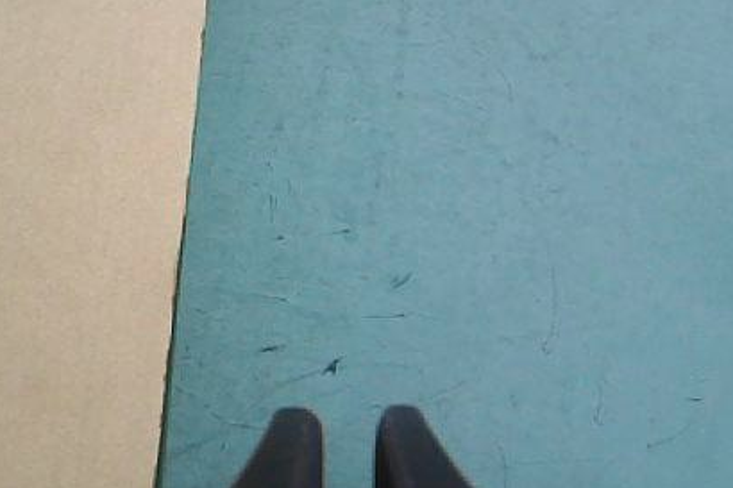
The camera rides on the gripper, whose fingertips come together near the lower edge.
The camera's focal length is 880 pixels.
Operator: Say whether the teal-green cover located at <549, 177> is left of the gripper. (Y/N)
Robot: N.
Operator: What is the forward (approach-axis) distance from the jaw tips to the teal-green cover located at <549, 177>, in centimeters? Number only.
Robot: 15.7
